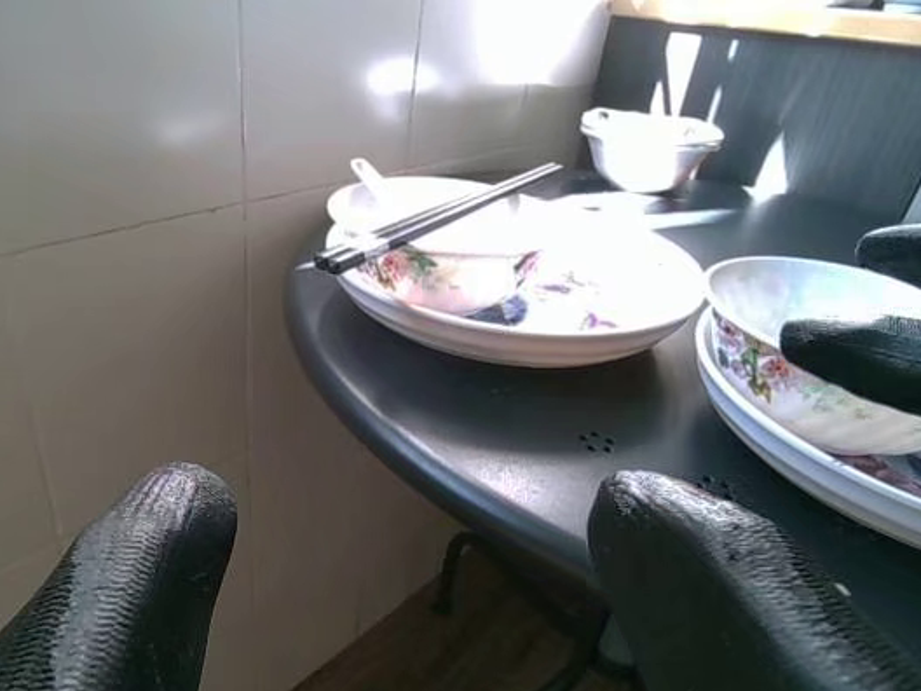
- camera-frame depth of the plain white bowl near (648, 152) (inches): 26.1
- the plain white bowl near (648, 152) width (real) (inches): 4.2
